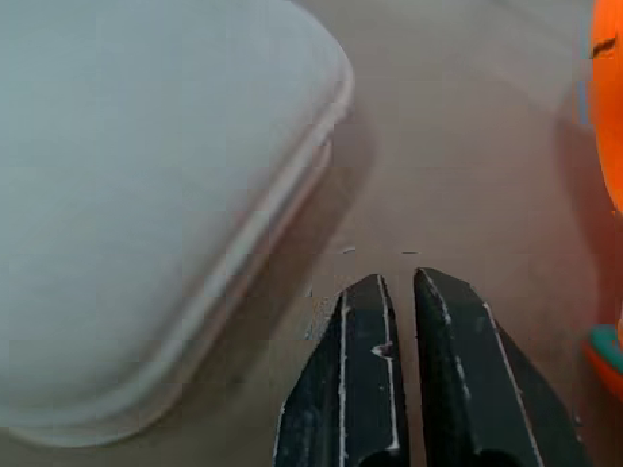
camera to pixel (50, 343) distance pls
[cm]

That's 7.6 centimeters.

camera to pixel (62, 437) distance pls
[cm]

That's 8.0 centimeters.

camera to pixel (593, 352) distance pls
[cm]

That's 10.9 centimeters.

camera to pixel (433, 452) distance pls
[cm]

That's 7.1 centimeters.

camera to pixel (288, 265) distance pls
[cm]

That's 10.7 centimeters.

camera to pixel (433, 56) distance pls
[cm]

That's 15.6 centimeters.

